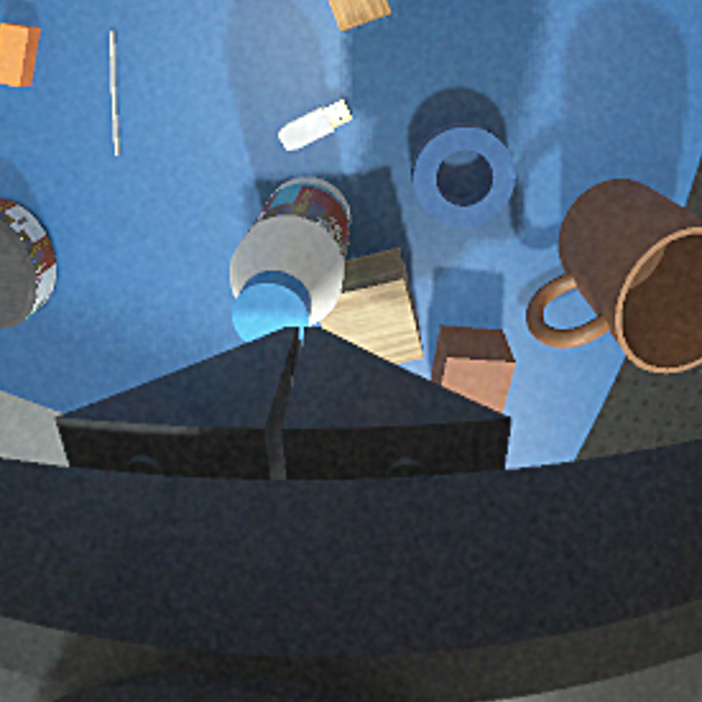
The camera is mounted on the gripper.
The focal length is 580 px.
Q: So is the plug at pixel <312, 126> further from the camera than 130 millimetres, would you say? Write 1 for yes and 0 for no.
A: 1
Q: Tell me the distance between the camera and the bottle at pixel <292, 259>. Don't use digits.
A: Two hundred thirty-five millimetres.
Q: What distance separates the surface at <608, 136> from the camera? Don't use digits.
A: Three hundred four millimetres.
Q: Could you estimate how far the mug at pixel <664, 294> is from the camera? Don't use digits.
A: Three hundred twenty millimetres.
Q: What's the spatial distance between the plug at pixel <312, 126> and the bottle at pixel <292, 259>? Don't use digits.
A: One hundred seven millimetres.
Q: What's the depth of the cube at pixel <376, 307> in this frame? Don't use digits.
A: Three hundred ten millimetres.
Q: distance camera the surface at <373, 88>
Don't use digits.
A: Two hundred ninety-eight millimetres.
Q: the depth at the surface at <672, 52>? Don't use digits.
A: Two hundred seventy-six millimetres.
